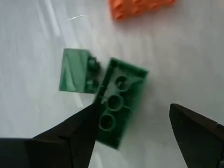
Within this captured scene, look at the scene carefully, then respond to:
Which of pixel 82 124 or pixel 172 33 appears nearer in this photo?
pixel 82 124

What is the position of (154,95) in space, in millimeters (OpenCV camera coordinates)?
(38, 11, 135)

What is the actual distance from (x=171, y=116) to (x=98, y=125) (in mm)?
50

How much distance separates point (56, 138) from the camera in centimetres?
6.2

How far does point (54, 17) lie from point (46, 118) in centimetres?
9.9

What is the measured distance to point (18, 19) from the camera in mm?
154

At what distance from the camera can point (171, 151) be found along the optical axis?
0.424 ft

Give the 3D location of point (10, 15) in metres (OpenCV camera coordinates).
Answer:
(-0.102, -0.069, 0.155)

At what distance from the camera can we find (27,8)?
0.155 m

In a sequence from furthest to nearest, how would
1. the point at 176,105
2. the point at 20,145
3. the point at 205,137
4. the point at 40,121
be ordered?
1. the point at 40,121
2. the point at 176,105
3. the point at 205,137
4. the point at 20,145

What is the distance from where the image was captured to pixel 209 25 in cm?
13.7

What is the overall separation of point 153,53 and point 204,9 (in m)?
0.064

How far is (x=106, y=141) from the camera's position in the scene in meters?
0.114

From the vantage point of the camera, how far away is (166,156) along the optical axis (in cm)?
12.9

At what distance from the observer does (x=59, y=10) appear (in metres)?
0.151

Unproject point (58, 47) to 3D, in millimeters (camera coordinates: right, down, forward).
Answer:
(-51, -35, 148)

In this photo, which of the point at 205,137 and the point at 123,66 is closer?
the point at 205,137

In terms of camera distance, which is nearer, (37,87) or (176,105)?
(176,105)

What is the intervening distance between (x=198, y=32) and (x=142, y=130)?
0.104 m

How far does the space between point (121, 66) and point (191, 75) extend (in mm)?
65

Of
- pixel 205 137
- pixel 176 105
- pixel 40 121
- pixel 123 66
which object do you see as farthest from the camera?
pixel 40 121

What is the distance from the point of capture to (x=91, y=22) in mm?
147
